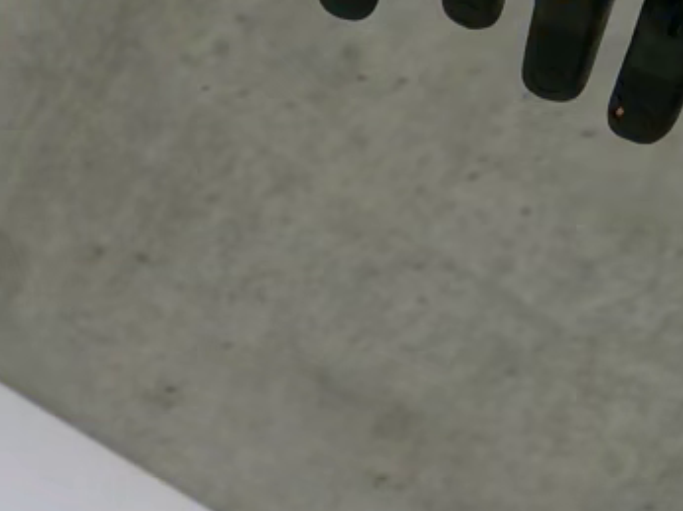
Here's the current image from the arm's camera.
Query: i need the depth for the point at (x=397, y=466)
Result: Around 26.5 in.
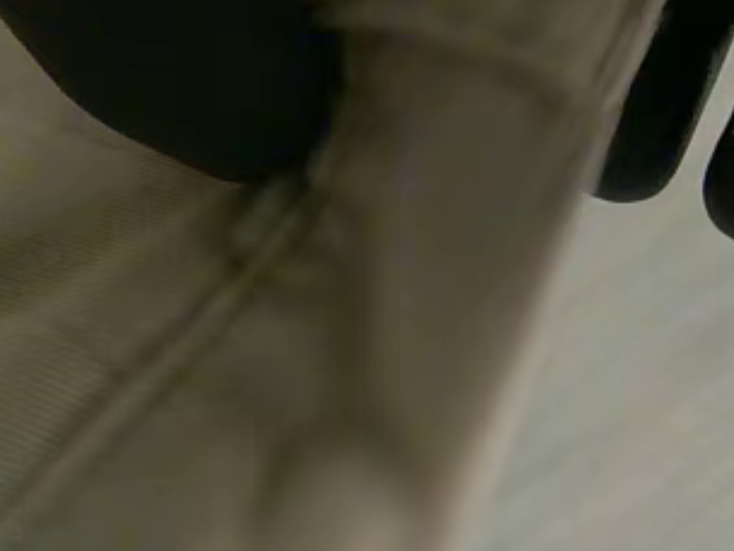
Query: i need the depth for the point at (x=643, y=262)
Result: Around 20.2 in.
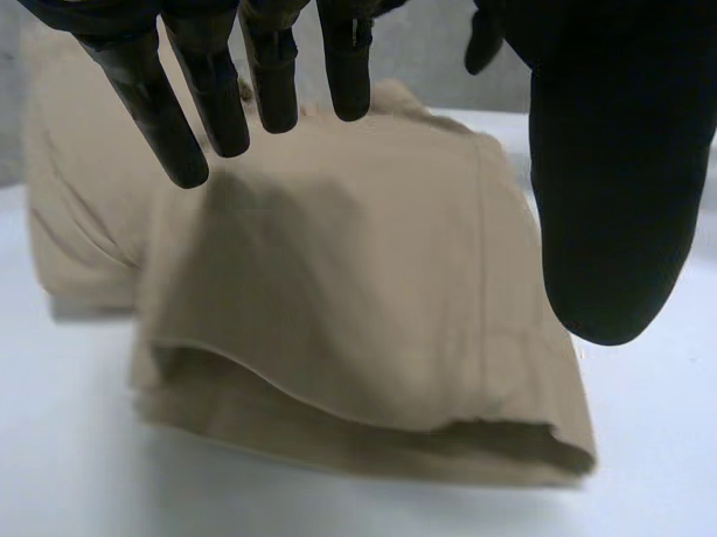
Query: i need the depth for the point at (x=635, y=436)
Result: Around 10.4 in.
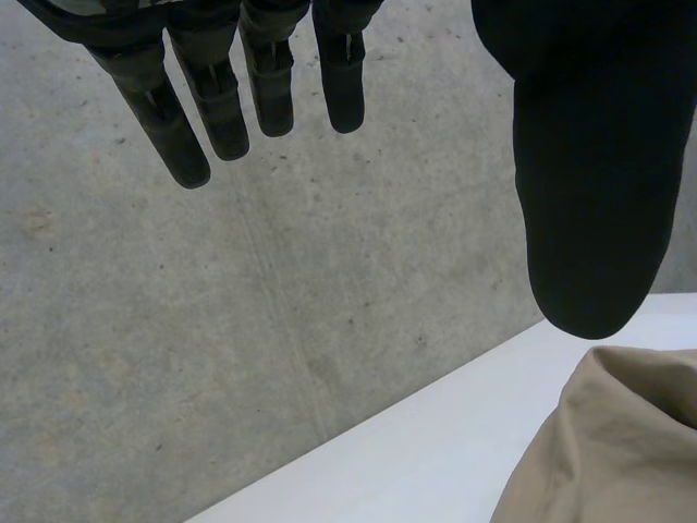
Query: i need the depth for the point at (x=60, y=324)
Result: Around 19.8 in.
